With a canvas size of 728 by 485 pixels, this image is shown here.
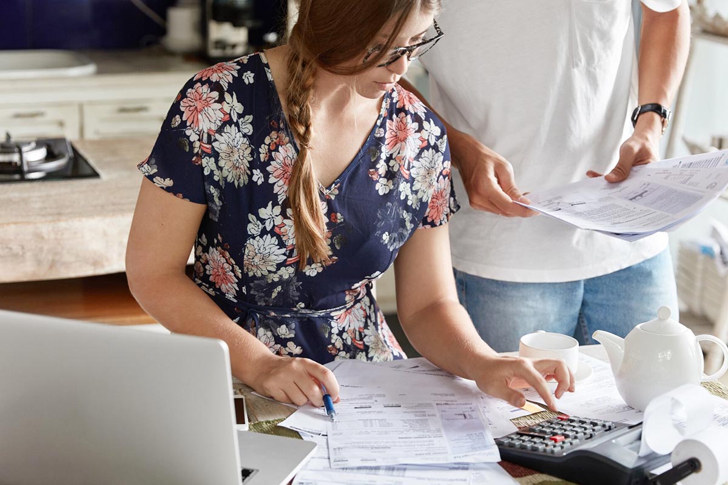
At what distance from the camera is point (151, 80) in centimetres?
355

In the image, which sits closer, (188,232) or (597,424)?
(597,424)

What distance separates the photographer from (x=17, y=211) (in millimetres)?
1917

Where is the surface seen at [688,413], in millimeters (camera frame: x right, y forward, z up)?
(380, 999, -201)

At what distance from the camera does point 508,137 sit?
5.16ft

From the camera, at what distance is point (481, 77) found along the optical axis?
155cm

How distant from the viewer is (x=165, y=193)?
1.28 metres

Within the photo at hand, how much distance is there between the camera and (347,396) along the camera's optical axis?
118 centimetres

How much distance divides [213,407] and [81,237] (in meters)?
1.20

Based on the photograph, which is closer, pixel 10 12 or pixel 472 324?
pixel 472 324

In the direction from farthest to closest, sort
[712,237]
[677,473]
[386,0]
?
[712,237], [386,0], [677,473]

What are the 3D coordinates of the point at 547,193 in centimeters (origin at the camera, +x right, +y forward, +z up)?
(32, 148, 9)

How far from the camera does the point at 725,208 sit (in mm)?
3346

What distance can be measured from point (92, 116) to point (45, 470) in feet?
9.40

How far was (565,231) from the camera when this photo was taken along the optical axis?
157 centimetres

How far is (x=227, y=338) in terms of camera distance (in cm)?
125

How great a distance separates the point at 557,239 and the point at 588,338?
8.5 inches

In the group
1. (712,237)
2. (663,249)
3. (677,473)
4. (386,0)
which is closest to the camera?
(677,473)

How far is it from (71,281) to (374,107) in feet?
3.75

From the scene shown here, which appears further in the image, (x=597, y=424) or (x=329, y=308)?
(x=329, y=308)

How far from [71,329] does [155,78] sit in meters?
2.91

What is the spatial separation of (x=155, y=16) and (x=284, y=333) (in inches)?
123

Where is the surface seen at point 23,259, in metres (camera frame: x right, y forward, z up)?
(-0.74, 1.86, -0.04)
